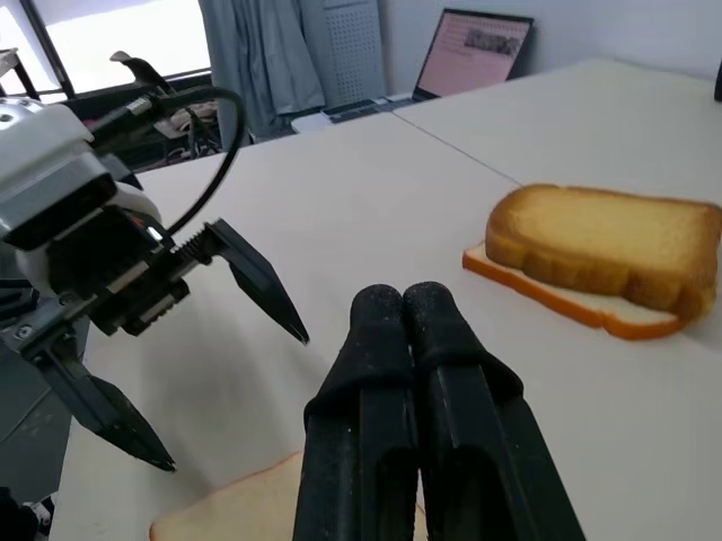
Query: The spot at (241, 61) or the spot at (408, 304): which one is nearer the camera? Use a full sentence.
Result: Weighing the spot at (241, 61) against the spot at (408, 304) for camera distance, the nearer is the spot at (408, 304).
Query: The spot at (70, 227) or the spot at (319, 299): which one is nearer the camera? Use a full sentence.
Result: Weighing the spot at (70, 227) against the spot at (319, 299) for camera distance, the nearer is the spot at (70, 227).
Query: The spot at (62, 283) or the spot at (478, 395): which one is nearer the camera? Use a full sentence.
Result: Weighing the spot at (62, 283) against the spot at (478, 395) for camera distance, the nearer is the spot at (478, 395).
